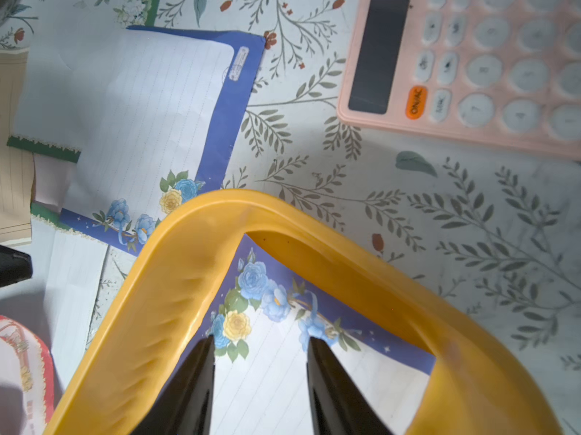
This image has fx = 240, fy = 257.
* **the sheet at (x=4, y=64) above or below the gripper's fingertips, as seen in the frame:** Above
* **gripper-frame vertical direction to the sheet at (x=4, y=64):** Up
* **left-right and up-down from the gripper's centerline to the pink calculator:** Right: 116 mm, up: 92 mm
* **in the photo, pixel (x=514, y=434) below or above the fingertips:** Below
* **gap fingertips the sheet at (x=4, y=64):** 363 mm
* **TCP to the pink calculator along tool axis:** 79 mm
